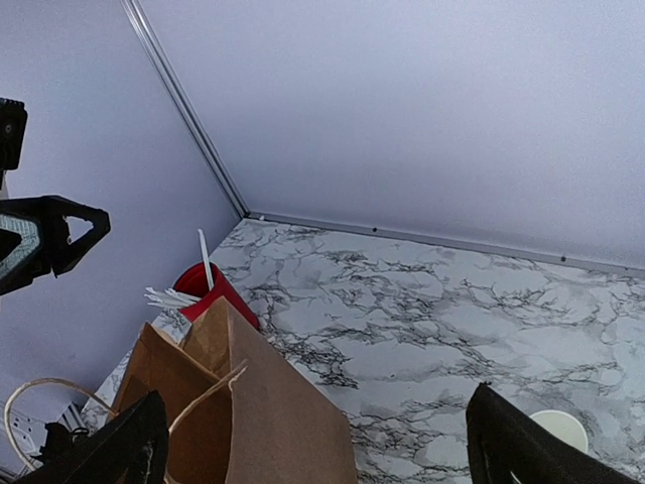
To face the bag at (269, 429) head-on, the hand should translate 34mm left and 142mm down.
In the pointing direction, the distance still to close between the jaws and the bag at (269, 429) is 86mm.
